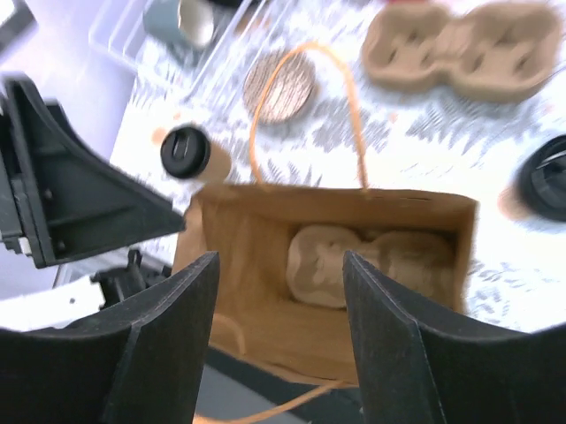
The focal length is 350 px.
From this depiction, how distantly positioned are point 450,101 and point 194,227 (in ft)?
1.262

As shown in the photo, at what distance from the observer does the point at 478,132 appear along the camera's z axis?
17.59 inches

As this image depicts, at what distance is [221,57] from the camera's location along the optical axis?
2.119ft

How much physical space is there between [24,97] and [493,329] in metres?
0.223

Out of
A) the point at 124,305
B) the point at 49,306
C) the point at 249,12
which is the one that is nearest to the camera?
the point at 124,305

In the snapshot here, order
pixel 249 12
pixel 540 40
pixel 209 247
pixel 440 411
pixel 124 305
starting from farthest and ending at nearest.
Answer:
pixel 249 12 → pixel 540 40 → pixel 209 247 → pixel 124 305 → pixel 440 411

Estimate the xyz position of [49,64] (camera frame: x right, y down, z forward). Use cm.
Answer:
(-43.0, -27.9, 63.0)

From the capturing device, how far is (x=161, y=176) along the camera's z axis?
668mm

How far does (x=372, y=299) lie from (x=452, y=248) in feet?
1.171

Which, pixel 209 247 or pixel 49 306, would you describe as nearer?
pixel 209 247

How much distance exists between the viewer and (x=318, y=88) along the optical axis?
1.814 ft

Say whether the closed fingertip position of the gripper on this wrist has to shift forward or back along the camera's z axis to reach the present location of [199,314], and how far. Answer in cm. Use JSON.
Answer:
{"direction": "back", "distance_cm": 3.6}

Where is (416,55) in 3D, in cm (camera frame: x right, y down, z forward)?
(17.8, -21.6, 46.3)

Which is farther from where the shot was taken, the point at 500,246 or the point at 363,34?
the point at 363,34

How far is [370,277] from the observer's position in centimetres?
11.0

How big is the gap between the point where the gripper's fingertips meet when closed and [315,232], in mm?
337

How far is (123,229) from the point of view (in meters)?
0.219

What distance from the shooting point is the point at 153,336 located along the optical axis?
0.076 meters

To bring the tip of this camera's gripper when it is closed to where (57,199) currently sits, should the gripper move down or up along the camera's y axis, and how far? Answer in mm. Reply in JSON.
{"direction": "up", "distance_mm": 29}

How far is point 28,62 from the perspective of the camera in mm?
603

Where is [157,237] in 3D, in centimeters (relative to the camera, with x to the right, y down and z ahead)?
(-8.3, 1.4, 22.9)

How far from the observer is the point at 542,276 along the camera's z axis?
1.304 ft

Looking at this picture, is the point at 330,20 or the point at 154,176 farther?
the point at 154,176

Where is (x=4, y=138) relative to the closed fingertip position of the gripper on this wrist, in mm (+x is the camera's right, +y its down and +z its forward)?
(-146, -60, 33)

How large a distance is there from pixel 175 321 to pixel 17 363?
0.163 ft

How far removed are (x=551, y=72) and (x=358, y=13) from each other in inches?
11.61

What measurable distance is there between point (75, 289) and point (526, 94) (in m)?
0.606
